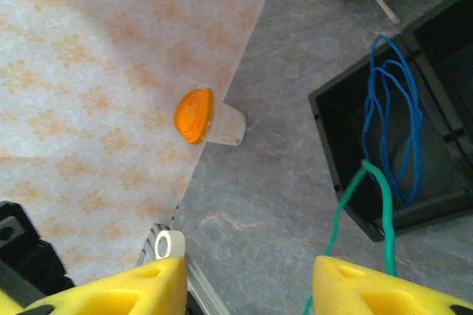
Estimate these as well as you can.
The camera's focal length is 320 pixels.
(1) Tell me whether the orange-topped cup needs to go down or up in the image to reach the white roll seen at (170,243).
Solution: down
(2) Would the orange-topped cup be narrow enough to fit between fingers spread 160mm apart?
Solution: yep
